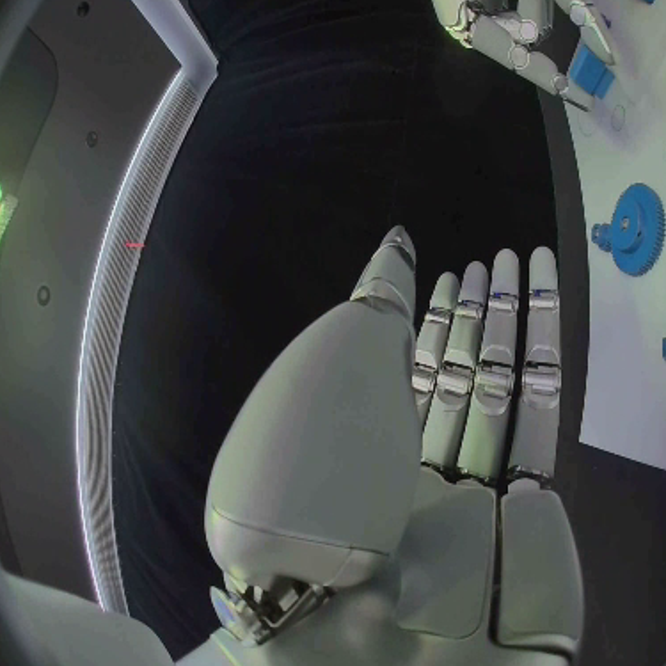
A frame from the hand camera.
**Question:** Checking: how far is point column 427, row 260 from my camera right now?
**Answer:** Around 56 cm

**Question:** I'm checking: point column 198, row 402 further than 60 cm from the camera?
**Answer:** Yes

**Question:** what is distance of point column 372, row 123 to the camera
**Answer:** Around 67 cm

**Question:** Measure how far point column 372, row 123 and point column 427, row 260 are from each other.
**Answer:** Around 43 cm

